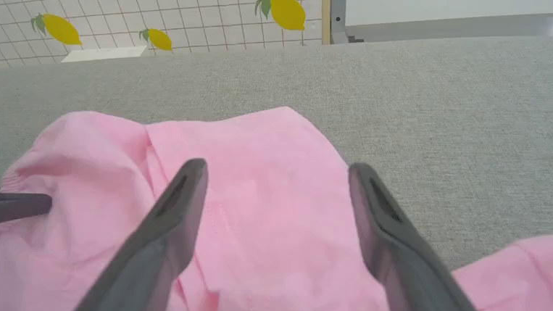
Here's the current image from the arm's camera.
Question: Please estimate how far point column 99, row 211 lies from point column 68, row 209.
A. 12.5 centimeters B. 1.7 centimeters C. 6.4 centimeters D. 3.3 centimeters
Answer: B. 1.7 centimeters

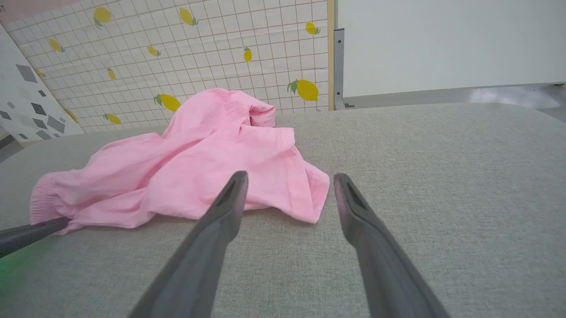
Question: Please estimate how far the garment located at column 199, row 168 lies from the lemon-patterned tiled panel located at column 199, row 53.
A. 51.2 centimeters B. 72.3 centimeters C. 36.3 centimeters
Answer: B. 72.3 centimeters

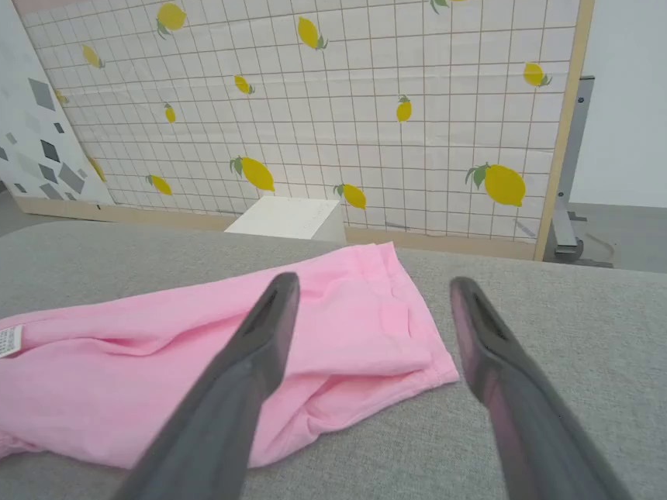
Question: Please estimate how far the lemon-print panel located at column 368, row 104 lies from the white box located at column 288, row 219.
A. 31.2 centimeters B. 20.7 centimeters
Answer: A. 31.2 centimeters

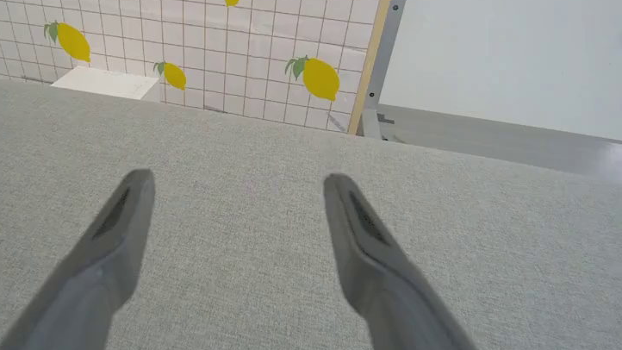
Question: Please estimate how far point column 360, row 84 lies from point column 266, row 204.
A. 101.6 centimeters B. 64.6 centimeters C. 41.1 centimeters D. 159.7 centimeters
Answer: B. 64.6 centimeters

